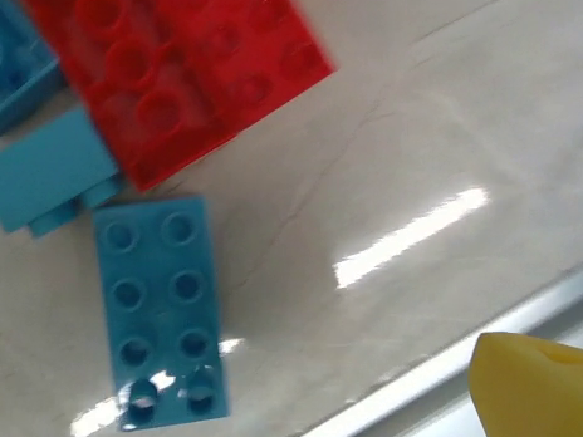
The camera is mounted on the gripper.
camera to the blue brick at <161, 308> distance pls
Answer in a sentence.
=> The blue brick at <161, 308> appears at a camera distance of 13.9 centimeters.
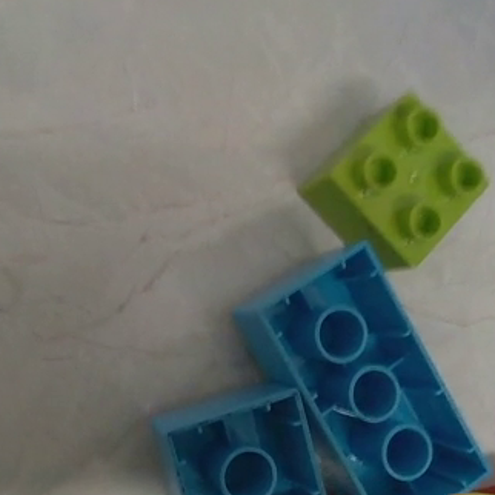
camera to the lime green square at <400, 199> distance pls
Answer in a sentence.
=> The lime green square at <400, 199> appears at a camera distance of 14.5 centimeters.
